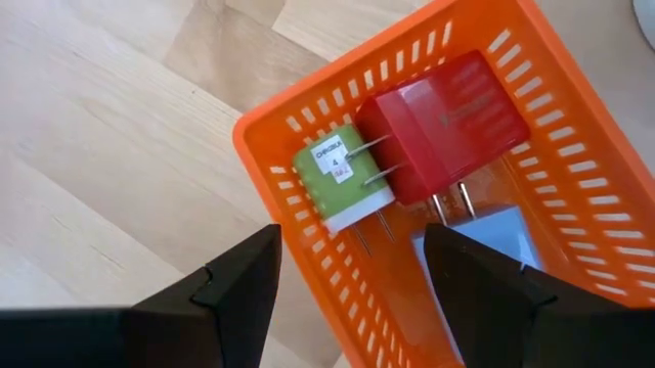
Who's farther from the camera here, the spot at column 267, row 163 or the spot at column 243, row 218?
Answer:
The spot at column 243, row 218.
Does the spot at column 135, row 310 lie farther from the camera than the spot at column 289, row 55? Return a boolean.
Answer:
False
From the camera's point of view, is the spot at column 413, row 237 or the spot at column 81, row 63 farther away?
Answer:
The spot at column 81, row 63.
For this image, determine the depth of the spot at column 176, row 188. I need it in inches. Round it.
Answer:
Roughly 7 in.
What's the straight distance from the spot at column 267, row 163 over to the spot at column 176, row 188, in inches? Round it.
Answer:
Roughly 3 in.
